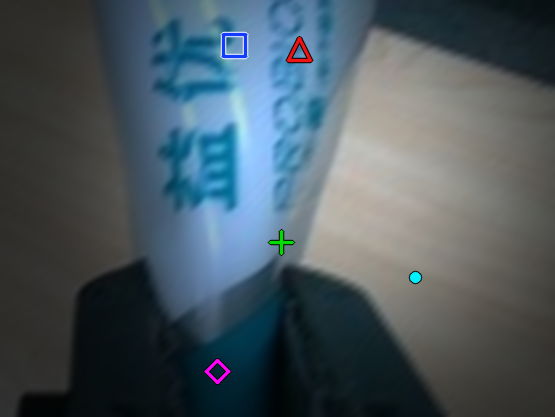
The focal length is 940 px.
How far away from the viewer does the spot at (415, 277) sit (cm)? The depth is 38.5 cm.
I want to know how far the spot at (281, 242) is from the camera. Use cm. Estimated at 9.2 cm.
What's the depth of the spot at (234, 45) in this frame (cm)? 8.7 cm.
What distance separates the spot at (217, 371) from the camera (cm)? Maybe 9.0 cm.
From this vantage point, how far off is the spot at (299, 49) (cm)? The camera is 8.9 cm from the spot at (299, 49).
